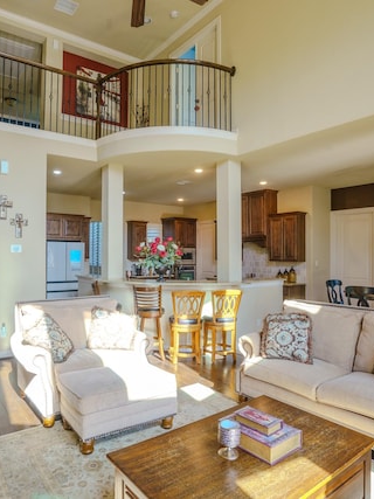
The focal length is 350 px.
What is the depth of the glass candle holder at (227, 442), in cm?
178.0
